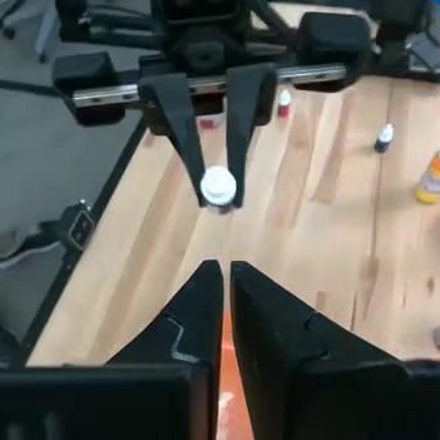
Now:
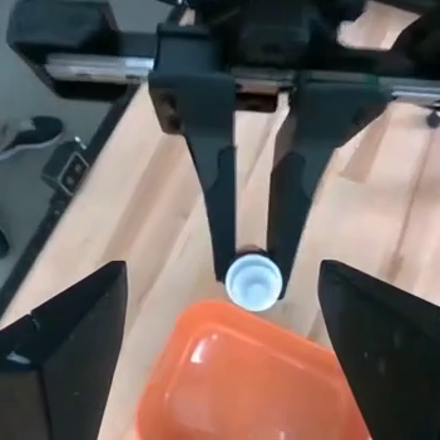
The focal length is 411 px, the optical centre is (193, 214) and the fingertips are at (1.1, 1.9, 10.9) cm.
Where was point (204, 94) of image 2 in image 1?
[172, 88]
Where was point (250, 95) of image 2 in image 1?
[202, 98]
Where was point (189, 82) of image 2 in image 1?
[161, 81]
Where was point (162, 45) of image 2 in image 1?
[142, 70]
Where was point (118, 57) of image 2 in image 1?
[116, 85]
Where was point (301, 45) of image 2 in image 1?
[220, 52]
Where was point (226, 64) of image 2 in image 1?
[181, 71]
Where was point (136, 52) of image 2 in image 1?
[127, 81]
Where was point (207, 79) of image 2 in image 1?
[171, 78]
